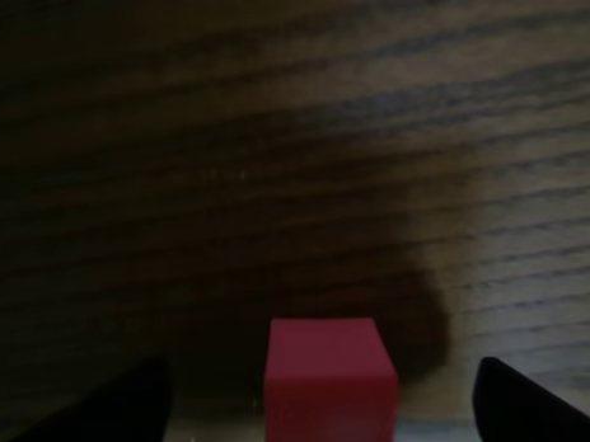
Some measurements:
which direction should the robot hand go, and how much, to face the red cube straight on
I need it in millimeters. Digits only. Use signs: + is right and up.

3, 17

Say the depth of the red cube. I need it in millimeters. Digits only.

75

